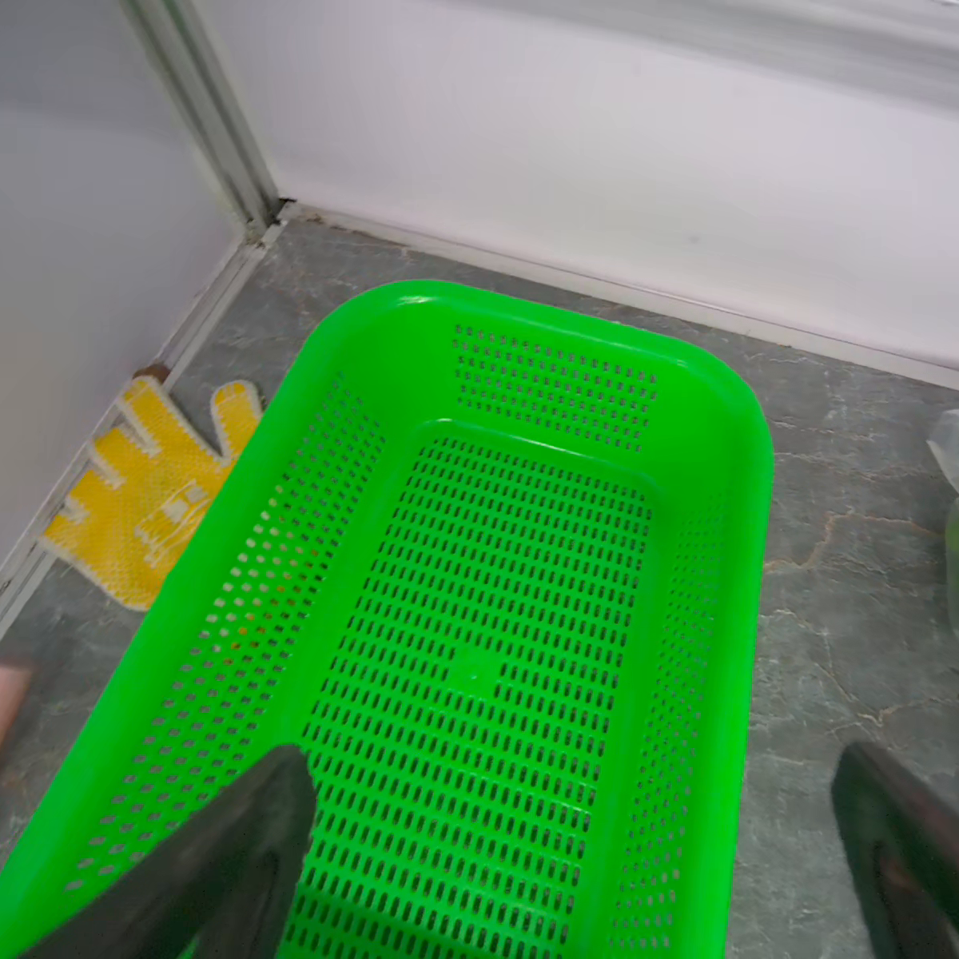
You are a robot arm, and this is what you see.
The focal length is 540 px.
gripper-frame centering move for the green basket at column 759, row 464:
105 mm right, 37 mm down.
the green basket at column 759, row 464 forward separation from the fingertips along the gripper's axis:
193 mm.
